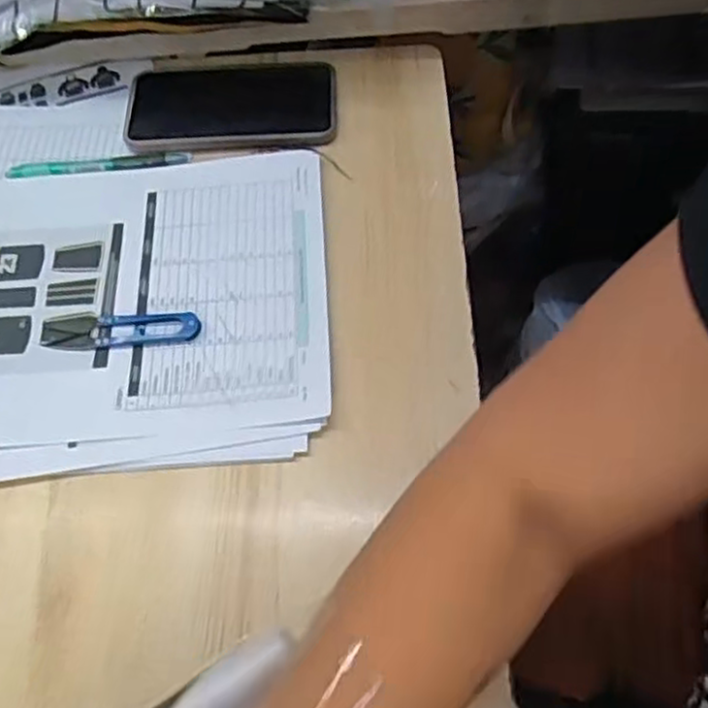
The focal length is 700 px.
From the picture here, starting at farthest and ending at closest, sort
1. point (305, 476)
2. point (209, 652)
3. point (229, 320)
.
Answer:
1. point (229, 320)
2. point (305, 476)
3. point (209, 652)

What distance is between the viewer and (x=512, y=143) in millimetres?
891

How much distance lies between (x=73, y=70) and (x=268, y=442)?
1.254ft

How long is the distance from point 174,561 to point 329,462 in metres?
0.104

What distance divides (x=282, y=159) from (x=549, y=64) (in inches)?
16.64

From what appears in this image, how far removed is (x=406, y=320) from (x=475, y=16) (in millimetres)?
262

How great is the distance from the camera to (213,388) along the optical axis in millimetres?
448

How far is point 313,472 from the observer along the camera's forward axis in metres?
0.428

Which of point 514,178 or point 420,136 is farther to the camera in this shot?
point 514,178

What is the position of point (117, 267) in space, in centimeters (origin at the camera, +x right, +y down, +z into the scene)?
(-16.7, -6.3, 49.5)

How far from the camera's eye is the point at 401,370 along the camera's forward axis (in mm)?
455

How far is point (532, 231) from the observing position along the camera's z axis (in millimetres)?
1033

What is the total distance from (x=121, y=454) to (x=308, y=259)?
0.177 metres

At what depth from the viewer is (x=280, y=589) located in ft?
1.307

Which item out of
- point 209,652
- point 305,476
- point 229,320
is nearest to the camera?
point 209,652

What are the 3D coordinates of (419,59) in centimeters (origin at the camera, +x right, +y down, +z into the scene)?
(5.6, -25.1, 57.8)

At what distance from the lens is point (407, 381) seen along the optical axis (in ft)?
1.481

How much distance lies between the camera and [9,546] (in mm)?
418

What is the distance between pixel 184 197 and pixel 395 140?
0.552 ft

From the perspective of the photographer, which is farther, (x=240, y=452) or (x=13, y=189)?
(x=13, y=189)

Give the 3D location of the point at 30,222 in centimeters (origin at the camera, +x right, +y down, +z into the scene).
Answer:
(-23.6, -9.7, 51.1)

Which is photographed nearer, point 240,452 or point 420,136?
point 240,452

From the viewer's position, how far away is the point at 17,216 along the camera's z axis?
20.24 inches
